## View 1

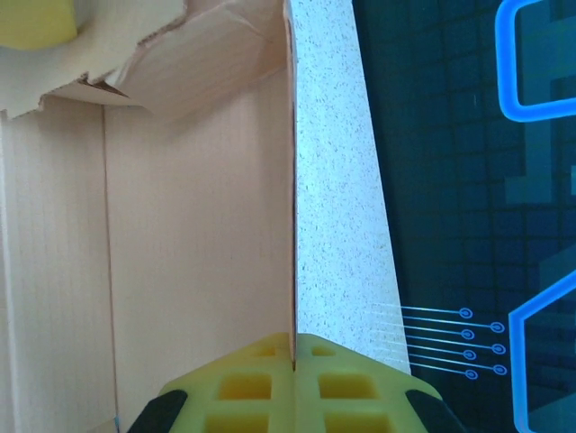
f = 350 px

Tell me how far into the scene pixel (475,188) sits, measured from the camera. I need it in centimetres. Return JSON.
{"answer_cm": 43.8}
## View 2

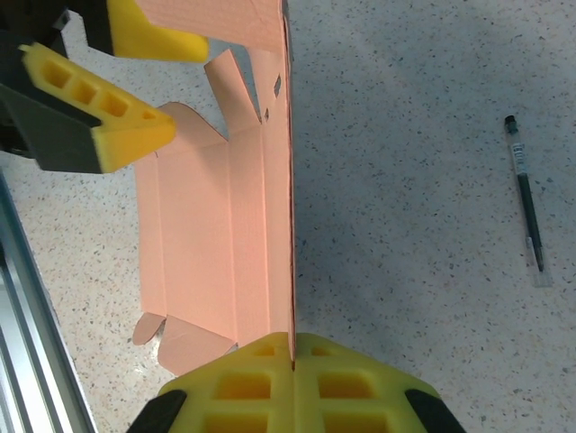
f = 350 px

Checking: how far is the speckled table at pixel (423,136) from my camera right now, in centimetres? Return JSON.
{"answer_cm": 31.6}
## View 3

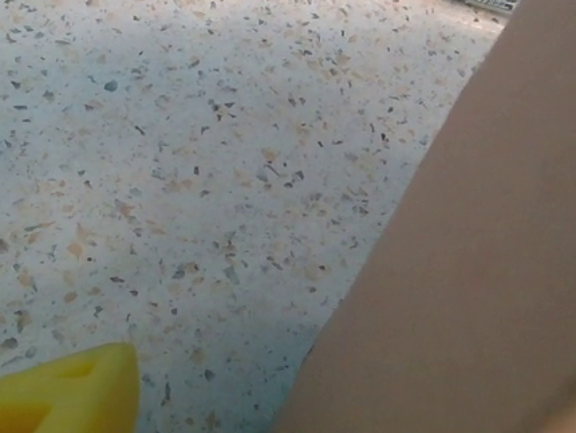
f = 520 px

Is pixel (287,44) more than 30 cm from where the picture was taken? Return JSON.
{"answer": false}
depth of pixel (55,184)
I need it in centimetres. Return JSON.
{"answer_cm": 11.4}
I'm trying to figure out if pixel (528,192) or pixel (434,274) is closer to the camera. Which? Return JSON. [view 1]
{"answer": "pixel (528,192)"}
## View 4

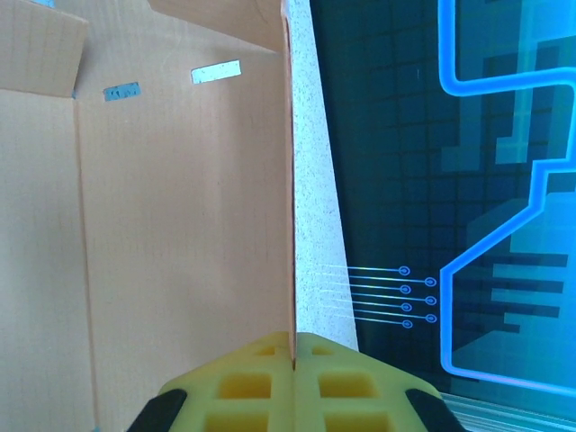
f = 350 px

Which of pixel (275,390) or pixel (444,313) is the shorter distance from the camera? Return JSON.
{"answer": "pixel (275,390)"}
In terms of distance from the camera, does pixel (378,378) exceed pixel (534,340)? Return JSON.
{"answer": false}
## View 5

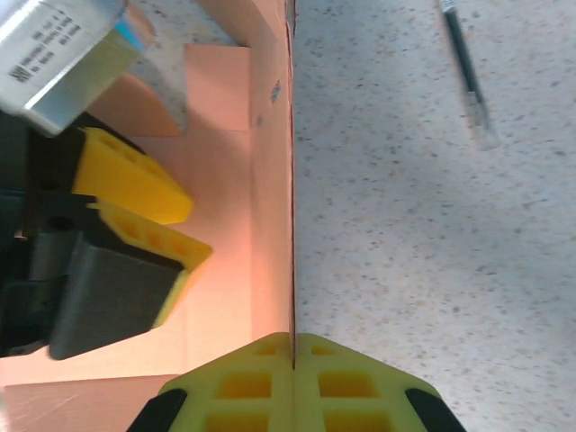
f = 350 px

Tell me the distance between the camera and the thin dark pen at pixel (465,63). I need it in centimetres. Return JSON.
{"answer_cm": 22.2}
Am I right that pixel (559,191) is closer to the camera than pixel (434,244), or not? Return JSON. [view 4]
{"answer": true}
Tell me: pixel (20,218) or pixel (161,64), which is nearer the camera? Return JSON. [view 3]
{"answer": "pixel (20,218)"}
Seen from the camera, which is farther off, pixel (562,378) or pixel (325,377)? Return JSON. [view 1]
{"answer": "pixel (562,378)"}
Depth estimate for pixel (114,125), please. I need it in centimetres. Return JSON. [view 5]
{"answer_cm": 19.2}
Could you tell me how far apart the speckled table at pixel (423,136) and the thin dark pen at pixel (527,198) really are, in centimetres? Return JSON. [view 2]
{"answer_cm": 9.8}
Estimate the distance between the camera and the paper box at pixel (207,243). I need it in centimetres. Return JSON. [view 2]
{"answer_cm": 26.3}
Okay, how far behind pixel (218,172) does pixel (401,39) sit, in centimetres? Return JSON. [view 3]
{"answer_cm": 4.2}
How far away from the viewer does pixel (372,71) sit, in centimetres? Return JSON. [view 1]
{"answer_cm": 44.9}
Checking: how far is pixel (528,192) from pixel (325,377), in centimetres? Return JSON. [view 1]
{"answer_cm": 44.1}
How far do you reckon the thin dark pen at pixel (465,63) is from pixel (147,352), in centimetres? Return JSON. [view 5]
{"answer_cm": 26.3}
